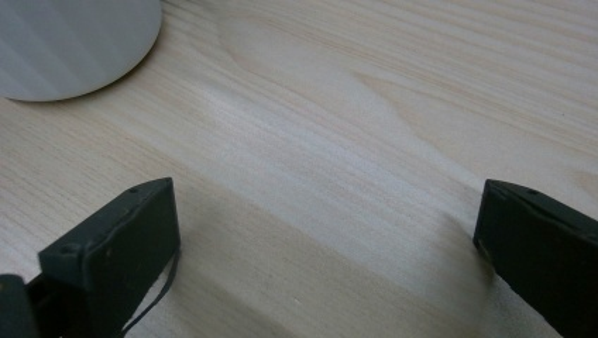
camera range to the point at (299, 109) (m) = 0.121
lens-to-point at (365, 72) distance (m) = 0.130
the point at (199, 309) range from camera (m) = 0.088
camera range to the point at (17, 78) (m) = 0.104
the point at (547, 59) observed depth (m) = 0.134
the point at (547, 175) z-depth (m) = 0.108
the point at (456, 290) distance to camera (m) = 0.090
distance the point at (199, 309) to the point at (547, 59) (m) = 0.170
